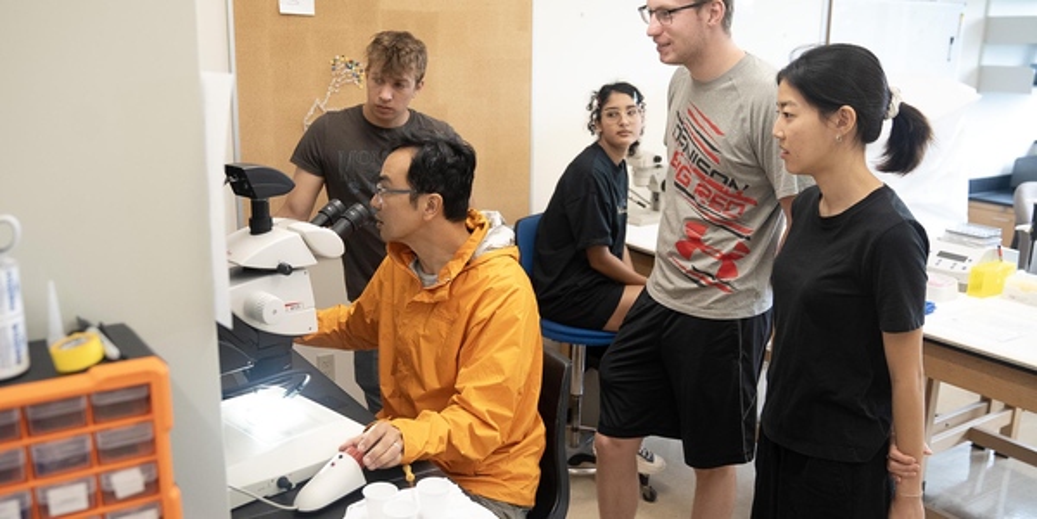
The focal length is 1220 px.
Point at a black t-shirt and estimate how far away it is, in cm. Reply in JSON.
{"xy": [842, 324], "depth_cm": 238.6}
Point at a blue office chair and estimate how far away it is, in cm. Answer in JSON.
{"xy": [578, 362], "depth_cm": 386.0}
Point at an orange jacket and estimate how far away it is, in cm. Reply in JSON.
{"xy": [457, 360], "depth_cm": 242.4}
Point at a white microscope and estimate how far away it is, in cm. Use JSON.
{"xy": [267, 336], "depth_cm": 209.7}
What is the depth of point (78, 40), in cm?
154.1
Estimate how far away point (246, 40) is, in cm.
357.0
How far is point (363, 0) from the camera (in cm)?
376.4
